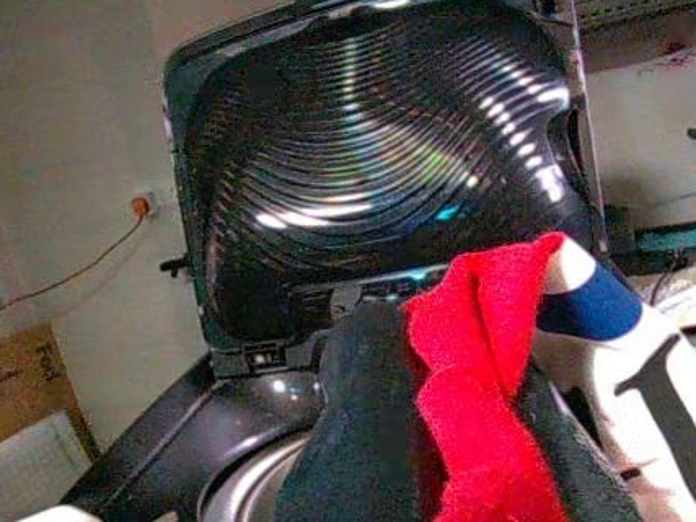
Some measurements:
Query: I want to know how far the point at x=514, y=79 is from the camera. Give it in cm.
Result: 67.0 cm
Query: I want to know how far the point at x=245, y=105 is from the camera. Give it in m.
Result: 0.772 m
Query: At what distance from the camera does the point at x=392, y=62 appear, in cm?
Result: 70.9 cm
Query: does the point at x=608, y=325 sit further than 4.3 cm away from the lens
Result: yes
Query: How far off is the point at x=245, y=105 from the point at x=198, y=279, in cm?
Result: 21.5 cm
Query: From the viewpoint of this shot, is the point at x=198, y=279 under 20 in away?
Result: no
